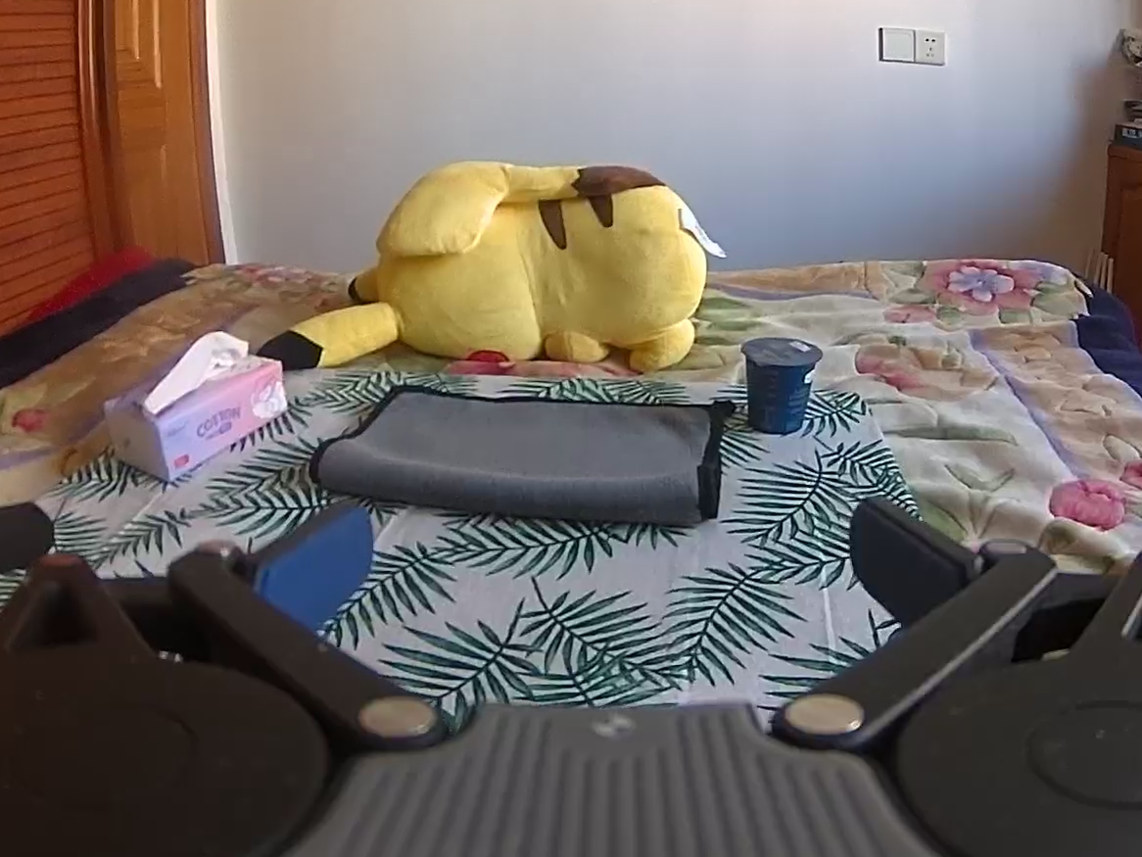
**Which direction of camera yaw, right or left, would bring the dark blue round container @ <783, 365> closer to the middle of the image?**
right

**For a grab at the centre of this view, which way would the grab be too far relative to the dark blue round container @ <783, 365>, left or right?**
left

